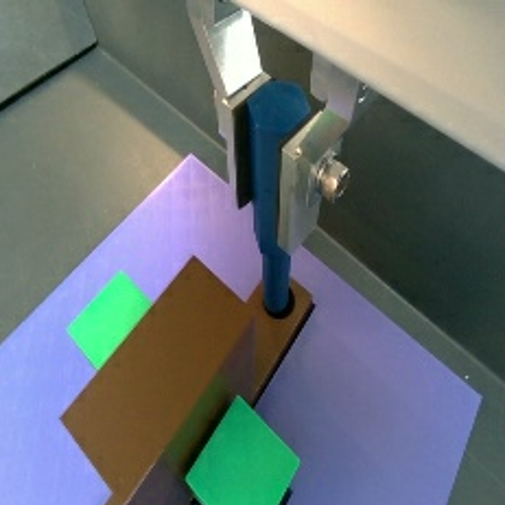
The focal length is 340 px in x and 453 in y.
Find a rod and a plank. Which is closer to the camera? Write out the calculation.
Rod: pixel (272, 230), depth ≈ 14.8 cm
Plank: pixel (167, 405), depth ≈ 10.4 cm
Compare the depths: 10.4 < 14.8
Closer: plank
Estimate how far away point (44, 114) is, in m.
0.356
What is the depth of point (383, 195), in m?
0.260
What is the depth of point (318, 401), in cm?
18.8
